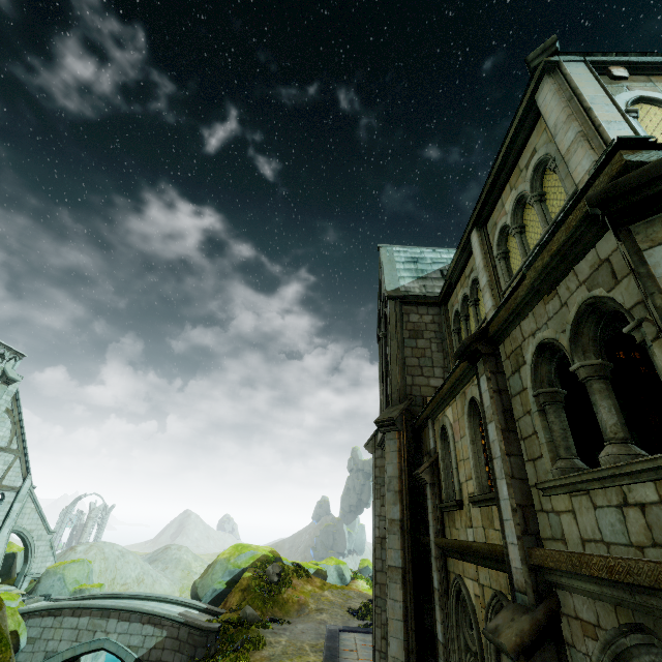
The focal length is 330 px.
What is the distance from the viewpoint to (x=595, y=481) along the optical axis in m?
3.59

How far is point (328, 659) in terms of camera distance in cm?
1426

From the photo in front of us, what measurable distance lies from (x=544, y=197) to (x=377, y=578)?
13.9 metres

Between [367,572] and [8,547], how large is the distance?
3820 cm

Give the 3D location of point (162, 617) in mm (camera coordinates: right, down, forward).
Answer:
(-9244, 15729, 18203)

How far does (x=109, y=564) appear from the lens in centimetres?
4988

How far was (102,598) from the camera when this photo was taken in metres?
21.2

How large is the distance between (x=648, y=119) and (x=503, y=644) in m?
9.54

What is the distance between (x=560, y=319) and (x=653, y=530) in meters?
2.43

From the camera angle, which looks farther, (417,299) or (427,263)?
(427,263)

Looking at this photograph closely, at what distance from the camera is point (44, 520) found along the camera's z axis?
27.2 m

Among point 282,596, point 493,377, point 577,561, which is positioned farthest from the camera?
point 282,596

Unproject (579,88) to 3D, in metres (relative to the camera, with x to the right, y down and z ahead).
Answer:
(4.75, -4.63, 6.32)

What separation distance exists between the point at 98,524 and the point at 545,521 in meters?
96.9

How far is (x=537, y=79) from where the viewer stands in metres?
7.25

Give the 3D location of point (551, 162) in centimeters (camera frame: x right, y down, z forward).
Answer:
(473, -360, 708)

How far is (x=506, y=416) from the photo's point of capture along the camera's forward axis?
5.47 meters

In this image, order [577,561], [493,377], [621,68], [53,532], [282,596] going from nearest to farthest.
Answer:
[577,561] < [493,377] < [621,68] < [282,596] < [53,532]

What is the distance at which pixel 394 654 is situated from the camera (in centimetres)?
884

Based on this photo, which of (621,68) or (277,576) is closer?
(621,68)

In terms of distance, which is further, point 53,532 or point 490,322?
point 53,532

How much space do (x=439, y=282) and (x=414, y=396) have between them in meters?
6.27

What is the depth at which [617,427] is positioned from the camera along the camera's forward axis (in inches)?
143
